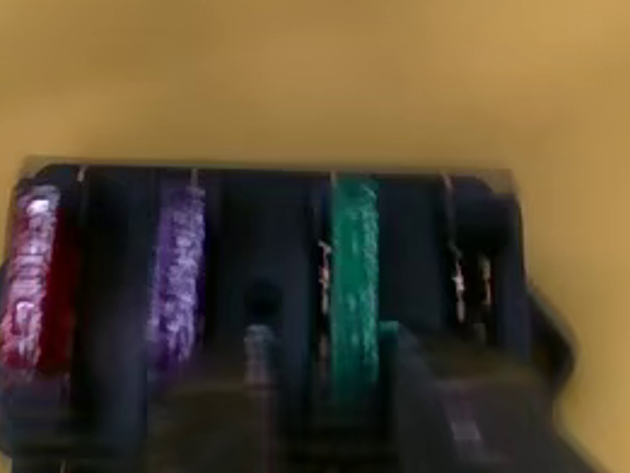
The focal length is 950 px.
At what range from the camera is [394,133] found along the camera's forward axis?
0.140m

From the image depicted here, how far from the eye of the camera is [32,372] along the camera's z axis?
0.359 ft

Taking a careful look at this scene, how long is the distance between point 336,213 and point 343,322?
0.045ft

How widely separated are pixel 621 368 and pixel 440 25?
0.189 ft

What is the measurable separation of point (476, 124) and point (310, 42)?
0.028 m

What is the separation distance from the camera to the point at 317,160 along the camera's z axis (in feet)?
0.455

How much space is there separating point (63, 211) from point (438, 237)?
4.6cm

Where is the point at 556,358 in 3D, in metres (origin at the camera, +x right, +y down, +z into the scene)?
(0.030, 0.015, 0.119)

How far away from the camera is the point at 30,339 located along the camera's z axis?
0.346ft

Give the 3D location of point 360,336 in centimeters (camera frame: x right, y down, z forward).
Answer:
(0.5, 1.1, 10.7)

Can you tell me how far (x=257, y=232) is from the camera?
0.118m

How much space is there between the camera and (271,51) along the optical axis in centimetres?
14.6

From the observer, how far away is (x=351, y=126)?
5.54 inches

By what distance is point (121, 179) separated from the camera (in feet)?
0.396

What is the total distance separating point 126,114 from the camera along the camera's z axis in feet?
0.468

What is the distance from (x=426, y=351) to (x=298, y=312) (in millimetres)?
23

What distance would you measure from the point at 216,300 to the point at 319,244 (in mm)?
14

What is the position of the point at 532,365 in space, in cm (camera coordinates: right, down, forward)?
(2.6, 1.6, 11.7)
